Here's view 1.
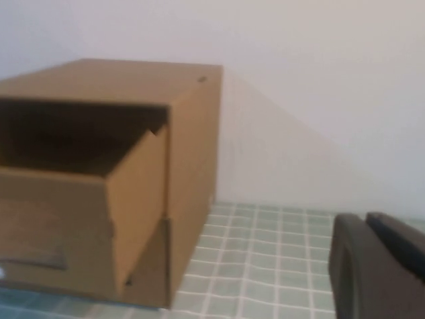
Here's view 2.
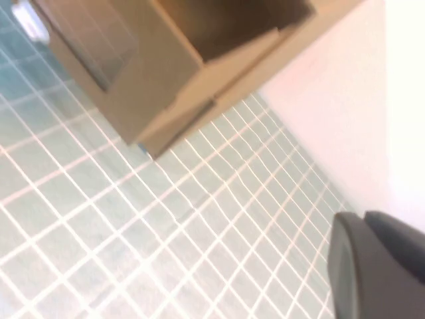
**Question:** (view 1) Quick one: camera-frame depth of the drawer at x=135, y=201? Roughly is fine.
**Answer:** Around 385 mm

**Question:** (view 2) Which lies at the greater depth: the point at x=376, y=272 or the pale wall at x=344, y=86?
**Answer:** The pale wall at x=344, y=86

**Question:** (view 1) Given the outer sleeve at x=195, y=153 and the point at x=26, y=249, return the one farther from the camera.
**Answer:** The outer sleeve at x=195, y=153

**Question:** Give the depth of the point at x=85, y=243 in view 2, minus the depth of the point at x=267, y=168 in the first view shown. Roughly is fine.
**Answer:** -385 mm

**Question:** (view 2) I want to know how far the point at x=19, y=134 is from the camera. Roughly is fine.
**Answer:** Around 442 mm

